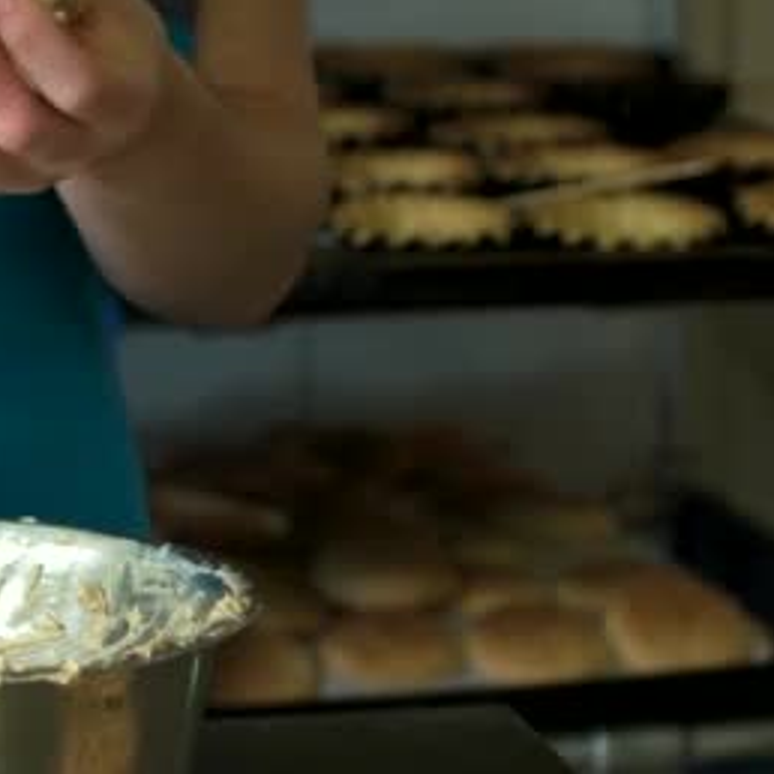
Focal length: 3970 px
What is the longest dimension of the cookie @ (628, 223) in feet? Just the number. 0.5
The cookie @ (628, 223) is how far from the camera in feet? Just the number. 8.9
